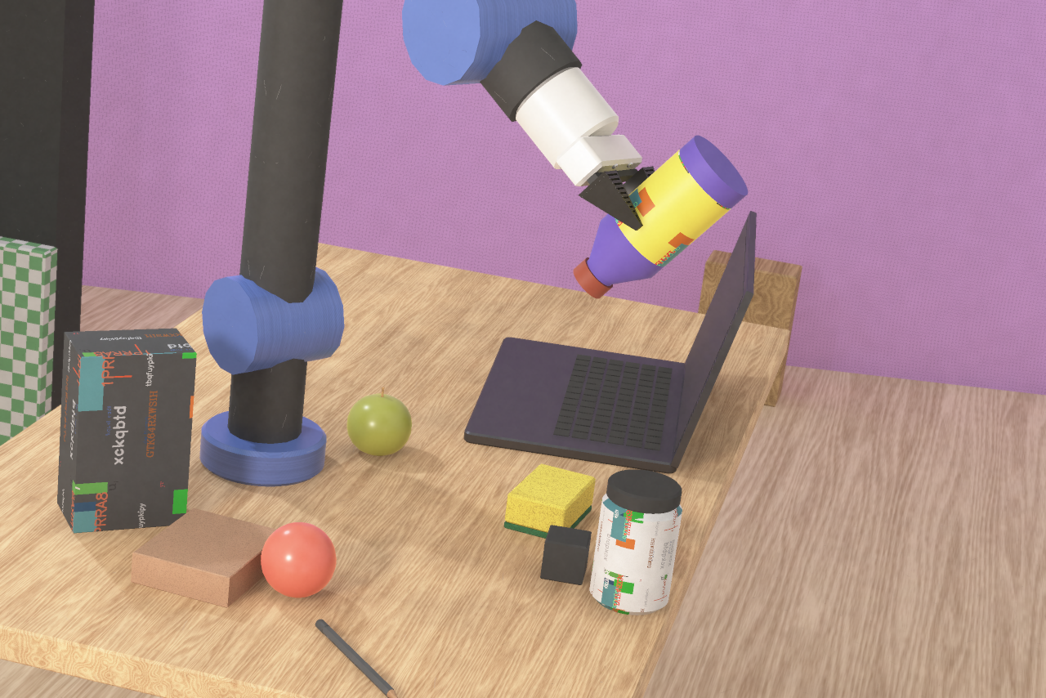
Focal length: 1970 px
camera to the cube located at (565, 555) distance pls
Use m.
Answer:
About 1.73 meters.
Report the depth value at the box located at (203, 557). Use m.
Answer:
About 1.64 meters.
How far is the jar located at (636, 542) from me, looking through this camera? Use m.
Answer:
About 1.66 meters.
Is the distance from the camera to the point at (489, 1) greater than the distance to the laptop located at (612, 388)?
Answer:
No.
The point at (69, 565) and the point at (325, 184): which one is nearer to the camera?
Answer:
The point at (69, 565).
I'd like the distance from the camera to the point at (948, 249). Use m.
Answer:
About 4.98 meters.
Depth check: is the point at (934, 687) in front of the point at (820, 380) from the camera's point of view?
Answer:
Yes.
